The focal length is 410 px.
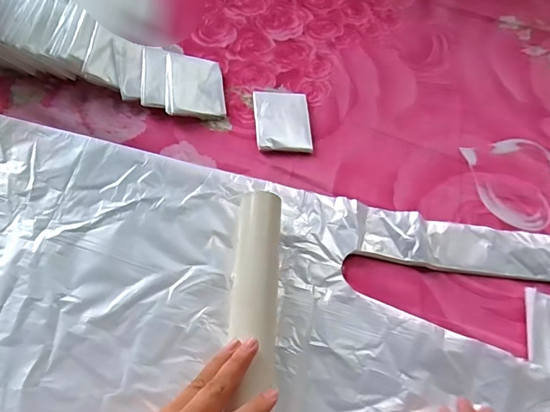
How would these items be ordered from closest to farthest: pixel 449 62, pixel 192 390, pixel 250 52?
pixel 192 390, pixel 250 52, pixel 449 62

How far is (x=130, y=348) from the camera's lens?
33.6cm

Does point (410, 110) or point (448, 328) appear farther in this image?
point (410, 110)

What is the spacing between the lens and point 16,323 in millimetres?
326

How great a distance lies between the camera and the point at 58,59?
0.433 metres

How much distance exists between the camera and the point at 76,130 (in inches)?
16.79

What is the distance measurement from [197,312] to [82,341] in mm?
100

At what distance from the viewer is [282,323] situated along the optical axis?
1.222ft

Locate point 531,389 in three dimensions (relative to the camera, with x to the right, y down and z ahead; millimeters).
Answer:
(215, 156, 379)

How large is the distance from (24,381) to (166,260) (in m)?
0.151

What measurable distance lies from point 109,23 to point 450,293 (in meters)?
0.476

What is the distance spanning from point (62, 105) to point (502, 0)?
2.097 ft

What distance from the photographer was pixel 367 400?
1.164 feet

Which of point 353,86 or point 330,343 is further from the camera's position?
point 353,86

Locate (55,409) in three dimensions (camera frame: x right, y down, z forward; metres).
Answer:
(-0.172, 0.160, 0.303)

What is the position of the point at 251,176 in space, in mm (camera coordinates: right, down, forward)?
(-26, -32, 444)

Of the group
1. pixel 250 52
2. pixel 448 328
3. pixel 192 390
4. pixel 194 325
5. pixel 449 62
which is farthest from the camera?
pixel 449 62

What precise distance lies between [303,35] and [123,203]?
0.336m

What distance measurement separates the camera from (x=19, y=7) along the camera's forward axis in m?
0.435

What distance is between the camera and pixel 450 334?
391 millimetres

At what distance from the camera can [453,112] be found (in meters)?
0.538

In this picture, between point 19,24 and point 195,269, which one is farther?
point 19,24

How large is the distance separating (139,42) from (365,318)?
1.303 feet
